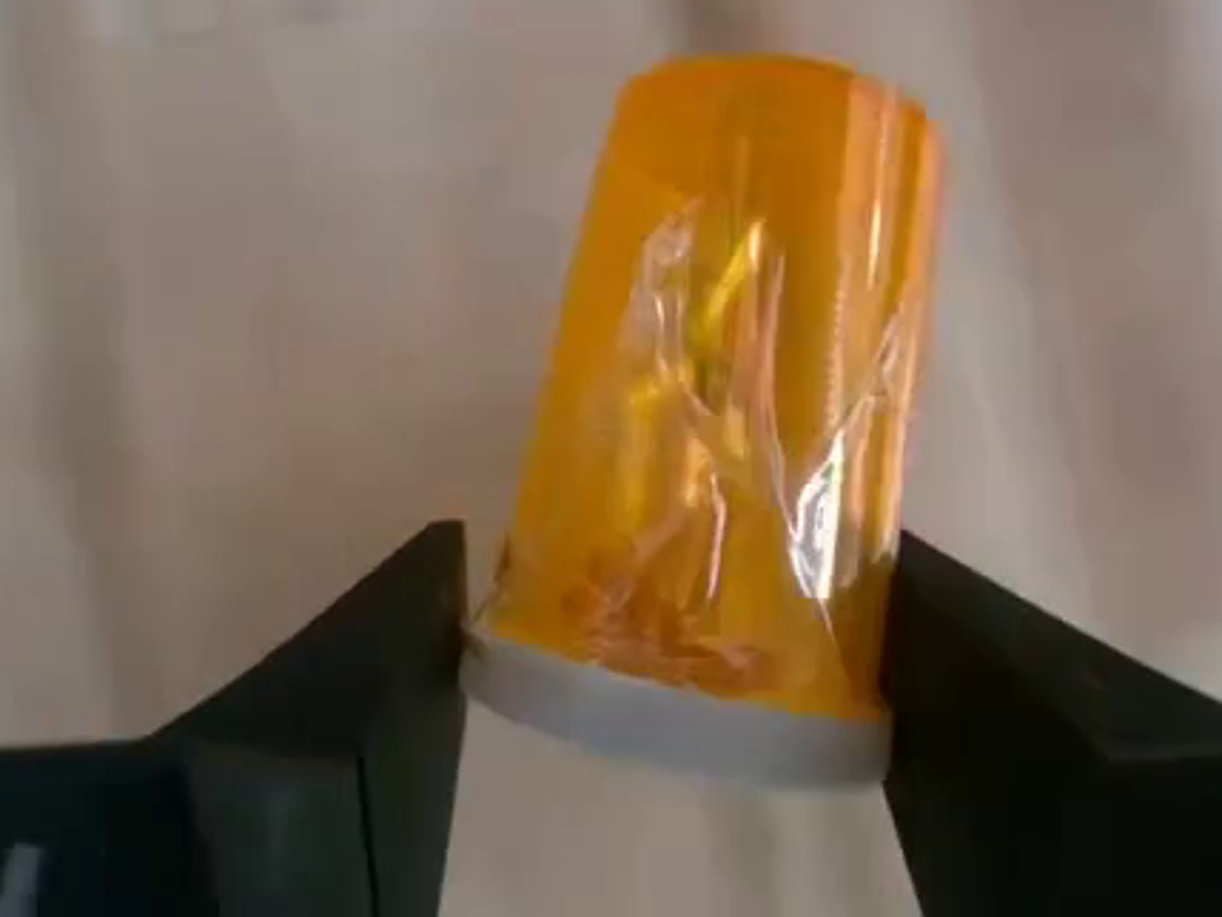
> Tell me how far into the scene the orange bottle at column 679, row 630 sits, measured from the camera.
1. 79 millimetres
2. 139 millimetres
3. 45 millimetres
1.
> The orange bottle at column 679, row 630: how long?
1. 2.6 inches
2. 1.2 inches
1.
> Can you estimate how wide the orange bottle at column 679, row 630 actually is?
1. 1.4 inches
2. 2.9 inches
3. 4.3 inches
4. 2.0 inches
1.
